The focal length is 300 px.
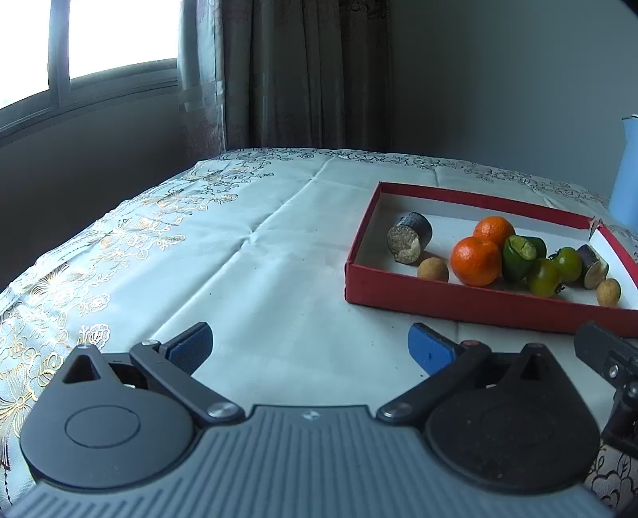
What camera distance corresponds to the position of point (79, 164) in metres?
0.595

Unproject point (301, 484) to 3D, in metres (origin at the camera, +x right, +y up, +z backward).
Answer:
(-0.002, -0.040, -0.040)

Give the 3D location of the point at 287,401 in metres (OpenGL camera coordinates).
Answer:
(-0.012, -0.080, -0.147)

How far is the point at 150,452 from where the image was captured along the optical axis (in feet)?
0.140

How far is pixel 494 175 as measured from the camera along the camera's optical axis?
1.669 feet

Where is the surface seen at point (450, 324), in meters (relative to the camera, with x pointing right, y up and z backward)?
(0.099, -0.051, -0.188)

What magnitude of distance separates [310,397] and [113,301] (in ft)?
0.616

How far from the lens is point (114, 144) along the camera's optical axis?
653 millimetres

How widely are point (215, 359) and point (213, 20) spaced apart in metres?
0.788

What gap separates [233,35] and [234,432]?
82.1 cm

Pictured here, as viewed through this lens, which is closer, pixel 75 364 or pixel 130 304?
pixel 75 364

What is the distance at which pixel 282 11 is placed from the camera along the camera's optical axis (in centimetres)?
65.9

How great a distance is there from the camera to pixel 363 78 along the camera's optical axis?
1.048m

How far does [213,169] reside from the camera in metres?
0.562

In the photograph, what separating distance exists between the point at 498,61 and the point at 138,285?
51.14 inches

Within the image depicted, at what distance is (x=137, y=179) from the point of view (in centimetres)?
73.4

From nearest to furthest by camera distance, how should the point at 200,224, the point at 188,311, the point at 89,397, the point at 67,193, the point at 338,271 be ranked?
the point at 89,397, the point at 188,311, the point at 338,271, the point at 200,224, the point at 67,193

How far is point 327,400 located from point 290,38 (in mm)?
914

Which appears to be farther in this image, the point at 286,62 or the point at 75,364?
the point at 286,62

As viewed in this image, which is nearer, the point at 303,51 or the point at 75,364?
the point at 75,364

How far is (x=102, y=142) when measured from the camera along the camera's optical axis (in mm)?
625

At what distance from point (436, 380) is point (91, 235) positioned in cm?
42.8

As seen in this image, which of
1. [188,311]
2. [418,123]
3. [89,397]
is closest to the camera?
[89,397]
